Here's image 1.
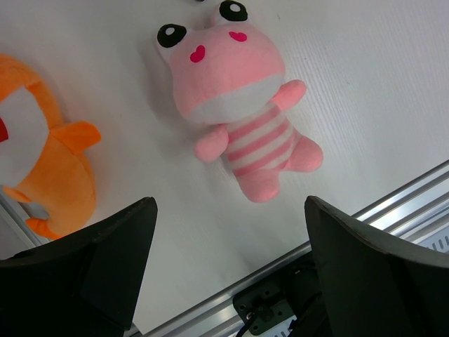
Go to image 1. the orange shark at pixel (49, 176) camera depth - 248 mm
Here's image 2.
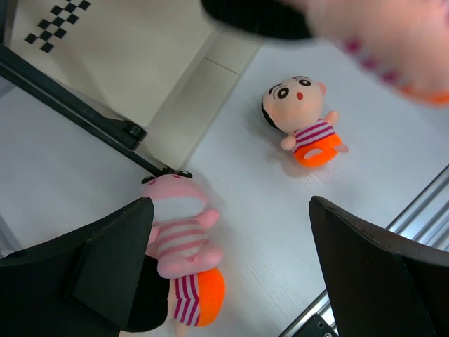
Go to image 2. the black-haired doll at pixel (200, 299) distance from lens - 405 mm
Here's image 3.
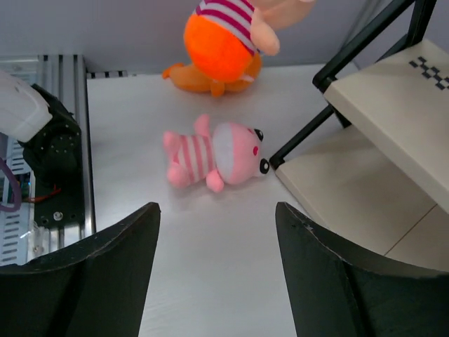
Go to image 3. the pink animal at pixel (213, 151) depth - 464 mm
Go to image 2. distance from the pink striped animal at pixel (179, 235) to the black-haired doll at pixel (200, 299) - 98 mm
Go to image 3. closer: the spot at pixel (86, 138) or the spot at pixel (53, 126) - the spot at pixel (53, 126)
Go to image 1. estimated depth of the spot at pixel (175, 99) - 263 mm
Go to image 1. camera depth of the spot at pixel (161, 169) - 330 mm
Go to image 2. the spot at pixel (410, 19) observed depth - 106 mm
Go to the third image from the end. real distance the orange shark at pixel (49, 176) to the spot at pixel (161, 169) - 116 mm
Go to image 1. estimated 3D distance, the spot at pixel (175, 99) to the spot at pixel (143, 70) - 74 mm
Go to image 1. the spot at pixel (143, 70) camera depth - 304 mm
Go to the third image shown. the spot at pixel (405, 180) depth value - 550 mm
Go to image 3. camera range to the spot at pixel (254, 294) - 419 mm
